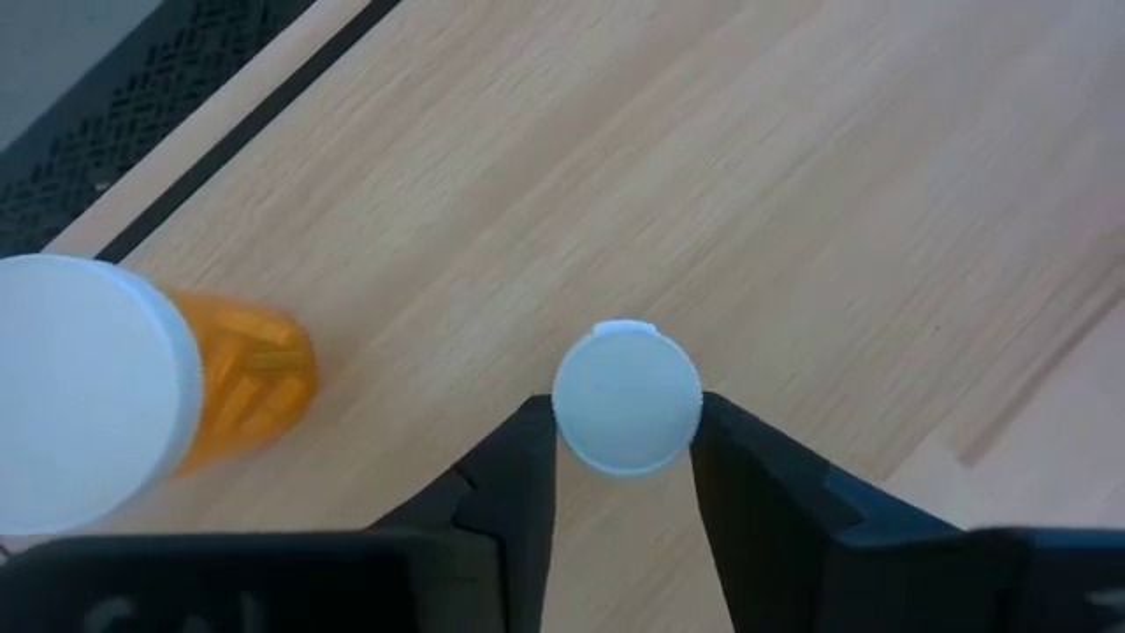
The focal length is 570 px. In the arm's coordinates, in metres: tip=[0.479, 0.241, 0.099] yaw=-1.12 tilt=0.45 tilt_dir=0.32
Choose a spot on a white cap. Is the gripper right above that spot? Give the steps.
White cap: pixel (99, 350)
Spot straight below the gripper: (620, 421)
Offset right in the picture ≈ -0.086 m
Offset up in the picture ≈ 0.013 m
Picture right, in the arm's axes = (cos(yaw), sin(yaw)) = (cos(-1.12), sin(-1.12)) = (0.436, -0.900)
Picture up, in the arm's axes = (-sin(yaw), cos(yaw)) = (0.900, 0.436)
Move = offset right · picture right + offset up · picture up = -0.086 · (0.436, -0.900) + 0.013 · (0.900, 0.436) = (-0.026, 0.083) m
Goal = tip + move = (0.479, 0.241) + (-0.026, 0.083) = (0.453, 0.324) m
Distance to move = √((-0.026)² + 0.083²) = 0.087 m
Lined up (within 0.02 m)? 0.087 ≥ 0.02, so no
